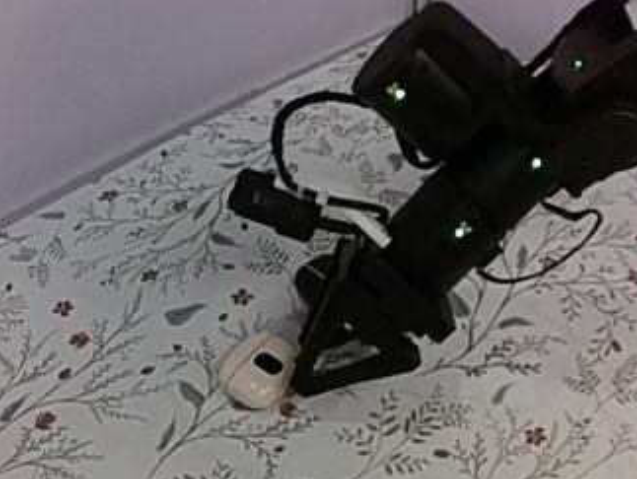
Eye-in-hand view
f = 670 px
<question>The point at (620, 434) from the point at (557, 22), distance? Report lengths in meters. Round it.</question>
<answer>0.57 m</answer>
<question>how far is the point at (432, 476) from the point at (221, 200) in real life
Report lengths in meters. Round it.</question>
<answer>0.32 m</answer>
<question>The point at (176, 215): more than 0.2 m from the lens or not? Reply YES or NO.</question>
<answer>YES</answer>
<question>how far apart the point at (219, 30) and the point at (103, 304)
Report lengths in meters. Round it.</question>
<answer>0.35 m</answer>
